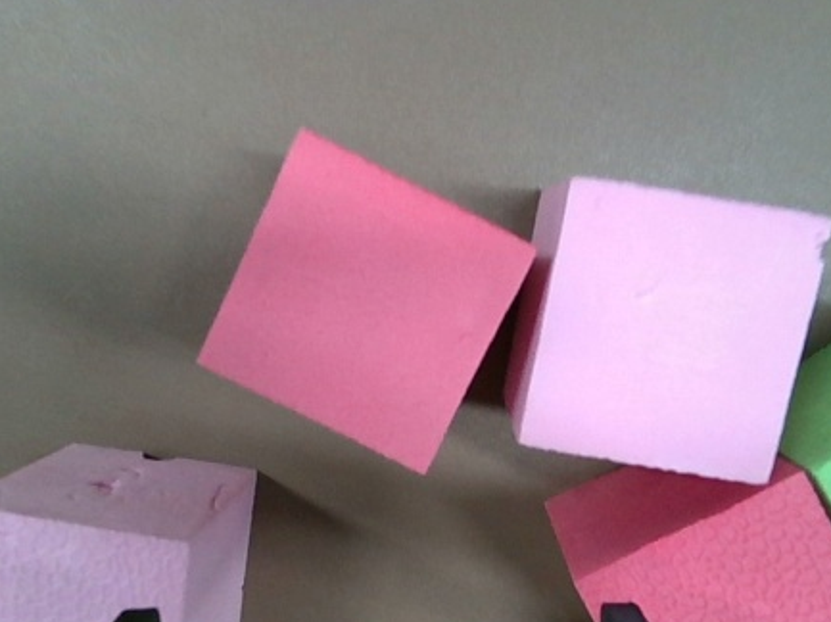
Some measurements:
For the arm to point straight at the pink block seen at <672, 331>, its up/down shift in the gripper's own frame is 6.2 cm up.
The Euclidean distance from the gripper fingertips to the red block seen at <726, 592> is 8.0 cm.
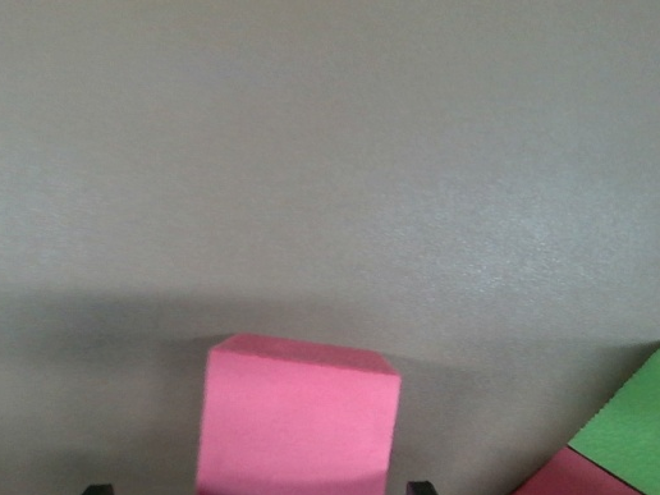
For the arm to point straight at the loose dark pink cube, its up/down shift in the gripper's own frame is 2.1 cm up.
